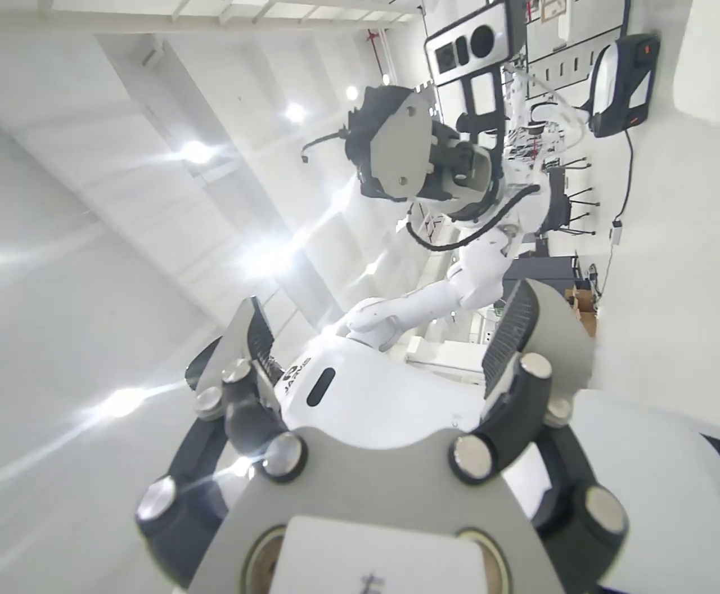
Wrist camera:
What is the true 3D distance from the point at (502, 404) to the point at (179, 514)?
0.09 m
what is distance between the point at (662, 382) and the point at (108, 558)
4.18 m
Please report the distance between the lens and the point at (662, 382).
1.32 m
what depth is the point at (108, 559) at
2.01 m
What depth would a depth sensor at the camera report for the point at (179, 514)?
0.06 m
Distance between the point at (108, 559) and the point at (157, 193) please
3.21 m
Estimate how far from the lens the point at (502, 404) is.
0.08 m
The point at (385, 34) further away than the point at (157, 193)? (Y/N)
Y
